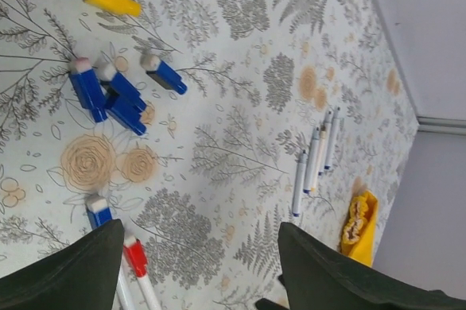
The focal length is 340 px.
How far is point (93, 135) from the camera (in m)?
0.233
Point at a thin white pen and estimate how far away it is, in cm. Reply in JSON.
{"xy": [310, 176], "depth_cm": 45.4}
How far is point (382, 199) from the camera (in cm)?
72.2
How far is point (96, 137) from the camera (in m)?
0.234
